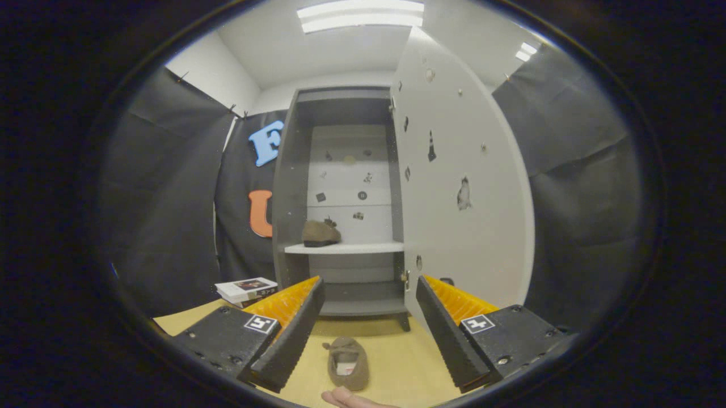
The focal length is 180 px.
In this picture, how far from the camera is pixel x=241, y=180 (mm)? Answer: 889 millimeters
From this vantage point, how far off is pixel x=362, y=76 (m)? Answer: 1.424 meters
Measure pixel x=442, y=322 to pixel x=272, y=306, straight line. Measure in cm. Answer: 9.9 centimeters
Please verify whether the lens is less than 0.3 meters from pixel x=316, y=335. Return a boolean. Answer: false
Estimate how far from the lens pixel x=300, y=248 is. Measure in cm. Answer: 48.2 centimeters
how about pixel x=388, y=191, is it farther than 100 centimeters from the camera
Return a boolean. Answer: false
